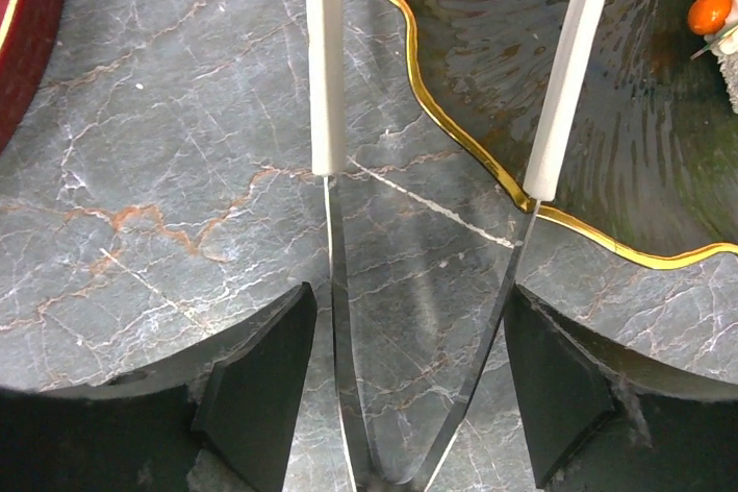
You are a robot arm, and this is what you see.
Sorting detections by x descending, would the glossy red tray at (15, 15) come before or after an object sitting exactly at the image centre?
after
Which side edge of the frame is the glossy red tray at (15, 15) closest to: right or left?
left
